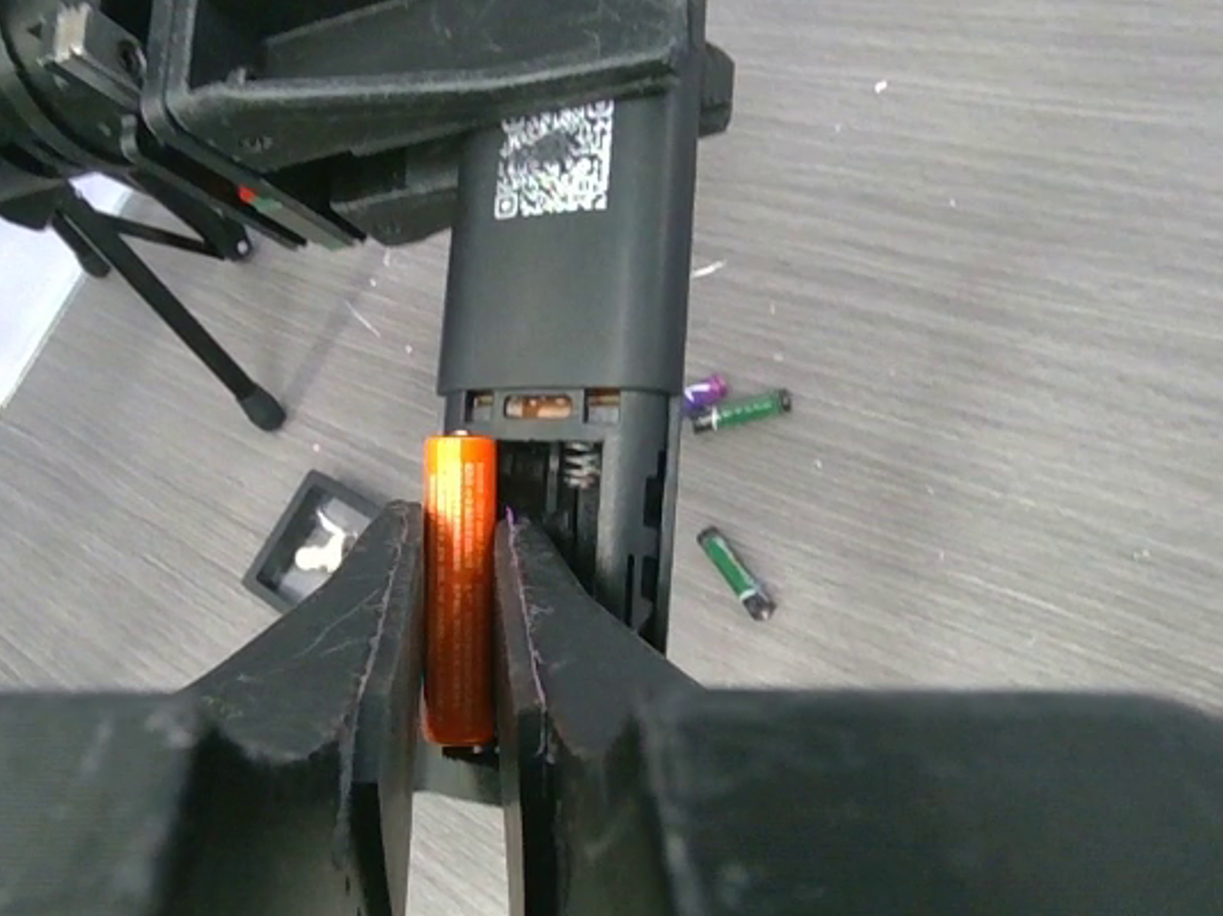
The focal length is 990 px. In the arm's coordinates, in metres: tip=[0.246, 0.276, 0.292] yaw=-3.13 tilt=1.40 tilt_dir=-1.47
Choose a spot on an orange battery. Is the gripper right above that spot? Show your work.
Orange battery: pixel (456, 678)
Going straight down, the gripper lands at: (807, 784)
Offset right in the picture ~ 0.006 m, after correcting for the viewing angle (in raw pixels, the point is left of the landing spot)
Offset up in the picture ~ -0.024 m, after correcting for the viewing angle (in raw pixels, the point is above the landing spot)
Picture right, in the arm's axes = (cos(yaw), sin(yaw)) = (cos(-3.13), sin(-3.13)) = (-1.000, -0.012)
Picture up, in the arm's axes = (-sin(yaw), cos(yaw)) = (0.012, -1.000)
Move = offset right * picture right + offset up * picture up = 0.006 * (-1.000, -0.012) + (-0.024) * (0.012, -1.000) = (-0.006, 0.024) m
New position = tip + move = (0.246, 0.276) + (-0.006, 0.024) = (0.240, 0.300) m
Length of the move = sqrt((-0.006)**2 + 0.024**2) = 0.025 m
Lined up (within 0.02 m)? 0.025 >= 0.02, so no
